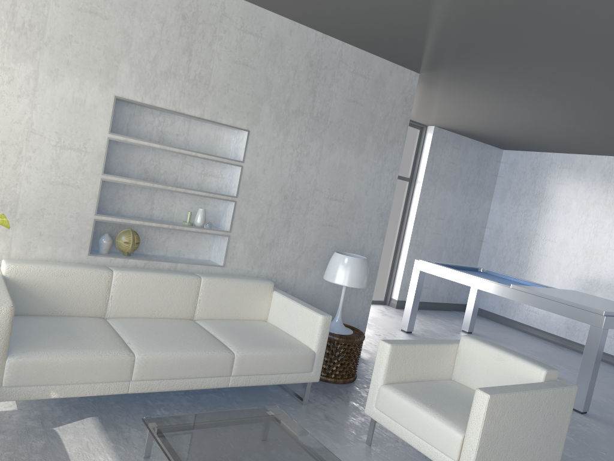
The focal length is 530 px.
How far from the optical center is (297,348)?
3.28m

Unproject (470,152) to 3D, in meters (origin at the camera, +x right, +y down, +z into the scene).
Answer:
(2.32, -1.10, 7.55)

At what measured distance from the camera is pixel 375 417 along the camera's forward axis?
2966mm

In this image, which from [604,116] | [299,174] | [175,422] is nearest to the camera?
[175,422]

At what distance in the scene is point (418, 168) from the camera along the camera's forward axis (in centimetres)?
719

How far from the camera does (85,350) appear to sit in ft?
8.43

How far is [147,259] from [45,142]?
3.09 feet

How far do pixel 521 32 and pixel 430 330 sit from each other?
12.9 feet

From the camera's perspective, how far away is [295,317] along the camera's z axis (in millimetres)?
3548

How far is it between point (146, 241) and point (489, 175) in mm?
5738

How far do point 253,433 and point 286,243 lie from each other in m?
1.82

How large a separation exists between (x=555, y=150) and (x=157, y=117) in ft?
18.4

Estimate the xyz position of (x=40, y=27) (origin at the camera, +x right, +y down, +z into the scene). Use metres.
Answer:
(-1.46, -1.11, 2.92)

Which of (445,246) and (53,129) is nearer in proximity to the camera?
(53,129)

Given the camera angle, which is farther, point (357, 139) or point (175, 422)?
point (357, 139)

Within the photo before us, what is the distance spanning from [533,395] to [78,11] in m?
3.19

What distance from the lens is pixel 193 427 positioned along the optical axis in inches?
94.8

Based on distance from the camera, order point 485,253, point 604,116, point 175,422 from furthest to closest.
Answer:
point 485,253 > point 604,116 > point 175,422

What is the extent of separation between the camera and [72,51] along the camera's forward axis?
303 cm

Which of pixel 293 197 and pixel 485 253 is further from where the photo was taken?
pixel 485 253

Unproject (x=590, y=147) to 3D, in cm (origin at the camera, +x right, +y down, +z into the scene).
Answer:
(342, -99, 640)

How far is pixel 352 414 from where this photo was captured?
3.39 metres

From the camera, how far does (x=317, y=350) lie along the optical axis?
132 inches
